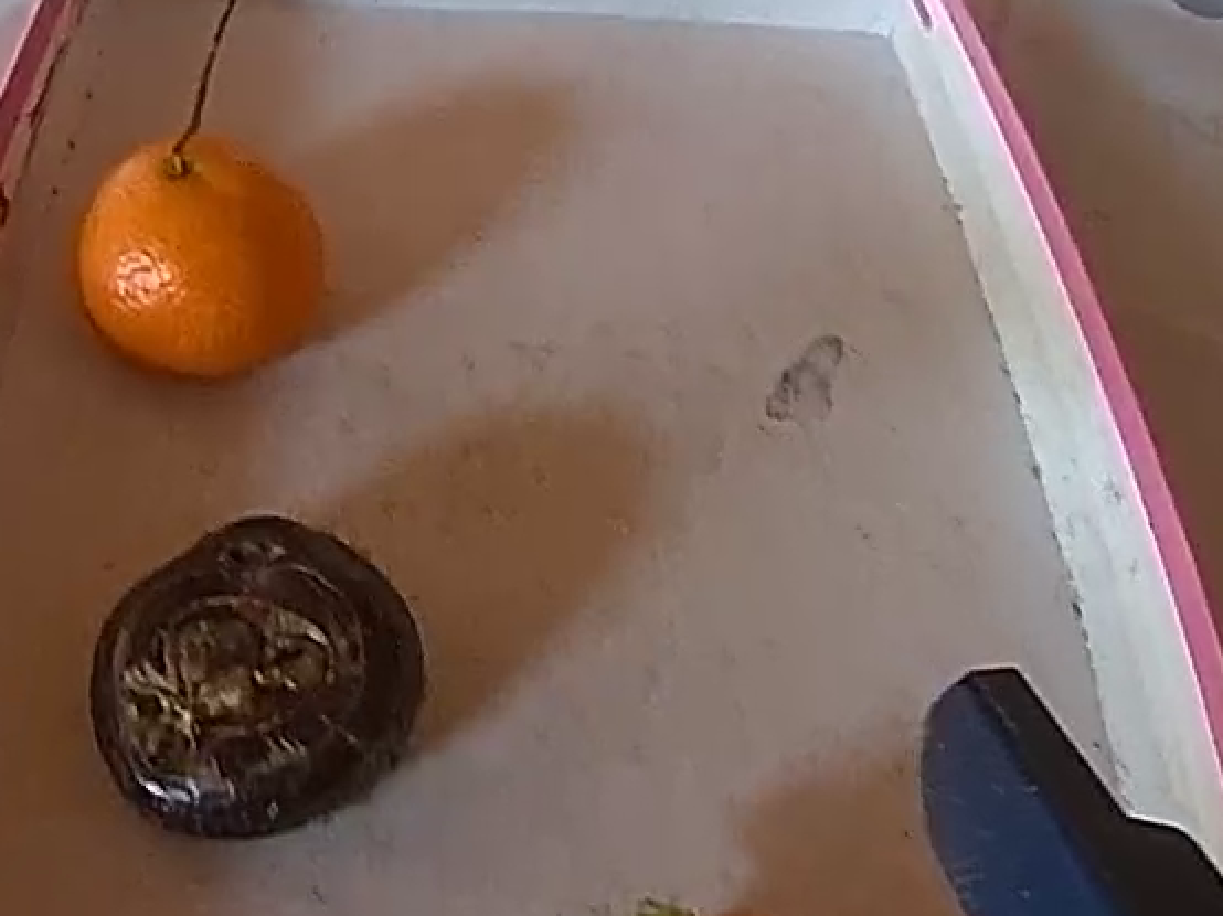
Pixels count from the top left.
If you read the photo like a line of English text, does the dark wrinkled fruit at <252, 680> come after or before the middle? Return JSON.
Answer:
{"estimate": "before"}
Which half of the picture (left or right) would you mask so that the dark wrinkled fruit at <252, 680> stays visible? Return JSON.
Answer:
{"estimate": "right"}
